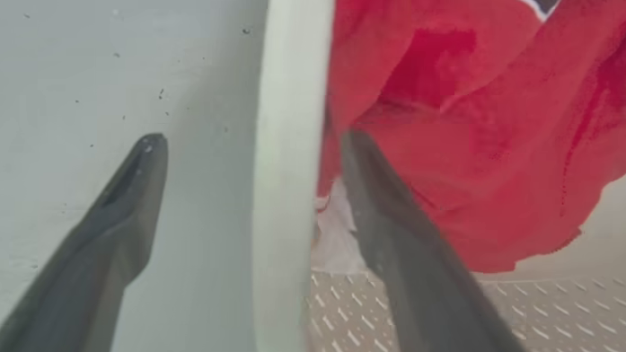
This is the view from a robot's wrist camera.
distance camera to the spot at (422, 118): 6.2 in
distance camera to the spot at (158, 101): 9.7 in
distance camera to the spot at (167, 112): 9.7 in
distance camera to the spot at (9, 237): 9.2 in
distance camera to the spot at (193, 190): 9.8 in
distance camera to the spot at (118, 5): 9.5 in
